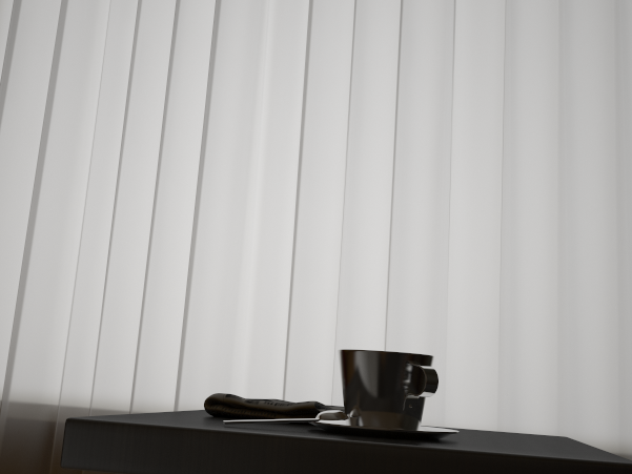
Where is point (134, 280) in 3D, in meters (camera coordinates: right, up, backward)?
(-0.41, -0.10, -2.11)

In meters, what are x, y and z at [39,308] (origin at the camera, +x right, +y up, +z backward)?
(-0.63, -0.16, -2.13)

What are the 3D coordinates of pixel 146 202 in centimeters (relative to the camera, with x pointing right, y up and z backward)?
(-39, 8, -213)

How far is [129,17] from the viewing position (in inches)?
87.7

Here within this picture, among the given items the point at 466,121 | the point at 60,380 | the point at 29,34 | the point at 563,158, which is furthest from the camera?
the point at 29,34

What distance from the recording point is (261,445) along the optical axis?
82 centimetres

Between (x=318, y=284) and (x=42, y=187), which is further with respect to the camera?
(x=42, y=187)

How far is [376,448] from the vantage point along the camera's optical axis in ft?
2.64

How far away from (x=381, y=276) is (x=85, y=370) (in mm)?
704

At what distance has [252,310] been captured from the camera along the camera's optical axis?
6.63 ft

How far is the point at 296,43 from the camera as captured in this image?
2087 millimetres

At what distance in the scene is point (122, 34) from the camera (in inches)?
87.2

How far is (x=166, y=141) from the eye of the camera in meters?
2.10

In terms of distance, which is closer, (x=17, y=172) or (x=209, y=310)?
(x=209, y=310)

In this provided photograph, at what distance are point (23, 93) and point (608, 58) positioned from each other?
1.38 meters

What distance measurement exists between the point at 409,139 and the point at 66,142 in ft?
2.72

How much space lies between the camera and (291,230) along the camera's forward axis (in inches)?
79.9

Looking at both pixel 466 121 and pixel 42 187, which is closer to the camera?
pixel 466 121

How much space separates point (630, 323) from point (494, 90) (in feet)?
1.78

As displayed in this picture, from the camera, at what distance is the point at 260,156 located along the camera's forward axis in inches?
82.2

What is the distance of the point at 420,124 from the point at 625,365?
0.62m

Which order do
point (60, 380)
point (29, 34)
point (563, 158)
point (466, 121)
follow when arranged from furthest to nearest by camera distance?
point (29, 34) > point (60, 380) > point (466, 121) > point (563, 158)

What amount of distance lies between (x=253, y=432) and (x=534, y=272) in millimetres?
1150
